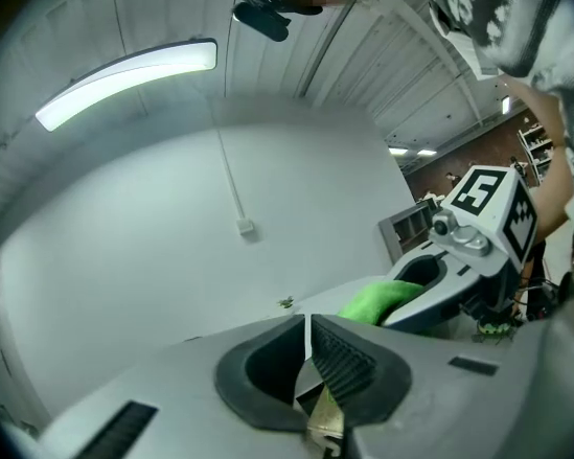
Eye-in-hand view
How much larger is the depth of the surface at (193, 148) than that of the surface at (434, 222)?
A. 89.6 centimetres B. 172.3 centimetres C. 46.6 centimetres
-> A
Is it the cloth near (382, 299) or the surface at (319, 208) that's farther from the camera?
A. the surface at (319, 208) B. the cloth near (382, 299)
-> A
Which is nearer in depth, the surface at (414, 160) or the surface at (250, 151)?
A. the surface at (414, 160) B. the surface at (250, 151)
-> B
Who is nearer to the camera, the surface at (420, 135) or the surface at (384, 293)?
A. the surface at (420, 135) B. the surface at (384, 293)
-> B
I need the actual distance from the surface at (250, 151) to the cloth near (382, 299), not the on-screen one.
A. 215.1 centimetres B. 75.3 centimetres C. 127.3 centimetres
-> C
